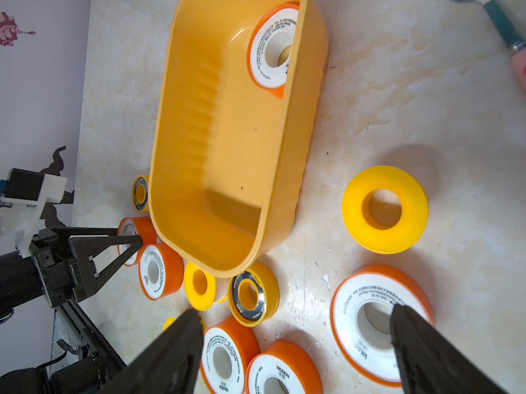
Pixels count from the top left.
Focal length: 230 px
With the yellow spool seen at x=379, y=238 as the fixed target, is the shallow yellow-orange plastic storage box seen at x=233, y=135 moved down or up in the image?
down
The shallow yellow-orange plastic storage box seen at x=233, y=135 is fixed in place; which horizontal direction should the yellow spool be shifted to reach it?
left
Is the shallow yellow-orange plastic storage box seen at x=233, y=135 a place that the yellow spool reaches by moving closer to the camera or farther from the camera?
farther
